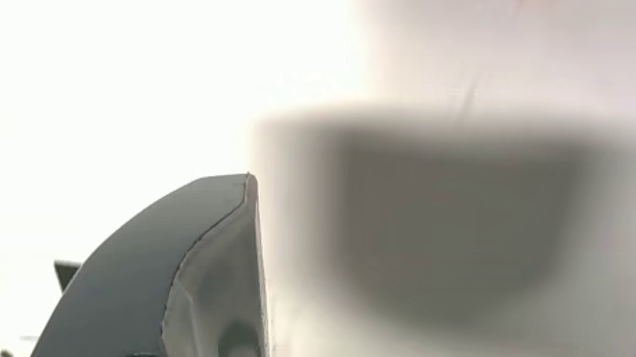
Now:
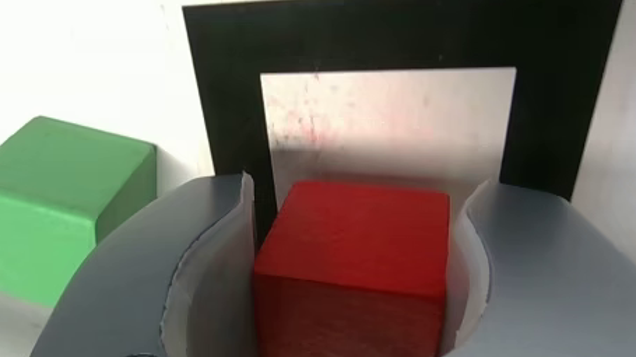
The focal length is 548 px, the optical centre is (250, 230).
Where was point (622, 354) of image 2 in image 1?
out of view
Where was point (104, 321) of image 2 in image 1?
on the gripper
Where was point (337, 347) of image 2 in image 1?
out of view
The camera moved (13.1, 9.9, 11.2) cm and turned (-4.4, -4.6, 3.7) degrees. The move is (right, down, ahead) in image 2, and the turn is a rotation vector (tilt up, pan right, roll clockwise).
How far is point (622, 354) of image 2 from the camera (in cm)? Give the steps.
In image 1: out of view, so can't triangulate
Estimated depth ~ 6.5 cm
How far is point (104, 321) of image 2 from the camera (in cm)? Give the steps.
In image 1: it moves with the camera, so can't triangulate
Estimated depth ~ 8.2 cm
